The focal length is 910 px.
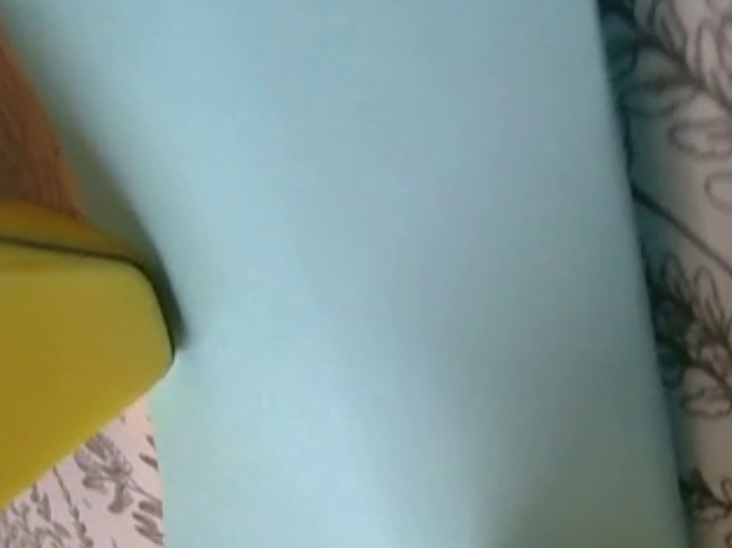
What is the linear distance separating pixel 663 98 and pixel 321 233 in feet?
0.128

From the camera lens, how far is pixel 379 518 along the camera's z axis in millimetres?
97

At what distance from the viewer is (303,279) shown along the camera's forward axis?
91 mm

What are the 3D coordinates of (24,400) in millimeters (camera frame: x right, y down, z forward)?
(-39, 15, 108)

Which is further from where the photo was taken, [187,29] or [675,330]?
[187,29]

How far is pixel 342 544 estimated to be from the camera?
0.107 m

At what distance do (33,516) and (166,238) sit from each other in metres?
0.156

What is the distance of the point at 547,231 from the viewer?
0.063m

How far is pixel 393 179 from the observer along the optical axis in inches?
2.92

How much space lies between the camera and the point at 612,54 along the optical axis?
0.055 m

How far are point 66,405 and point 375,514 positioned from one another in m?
0.040

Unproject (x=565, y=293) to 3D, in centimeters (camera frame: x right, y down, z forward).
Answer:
(1.4, 0.1, 6.4)

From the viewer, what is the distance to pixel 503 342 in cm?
7.1

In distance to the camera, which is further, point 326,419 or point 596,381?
point 326,419

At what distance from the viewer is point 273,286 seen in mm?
96

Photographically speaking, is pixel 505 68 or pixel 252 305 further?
pixel 252 305

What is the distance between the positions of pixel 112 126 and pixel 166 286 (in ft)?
0.068

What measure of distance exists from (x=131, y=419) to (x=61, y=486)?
0.064 meters

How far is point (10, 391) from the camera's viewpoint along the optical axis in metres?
0.107

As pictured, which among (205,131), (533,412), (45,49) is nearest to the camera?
(533,412)

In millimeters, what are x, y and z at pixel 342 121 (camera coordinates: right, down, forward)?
(-2, -13, 77)

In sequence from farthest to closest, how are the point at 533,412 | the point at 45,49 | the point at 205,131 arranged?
the point at 45,49
the point at 205,131
the point at 533,412

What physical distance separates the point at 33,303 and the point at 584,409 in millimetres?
68
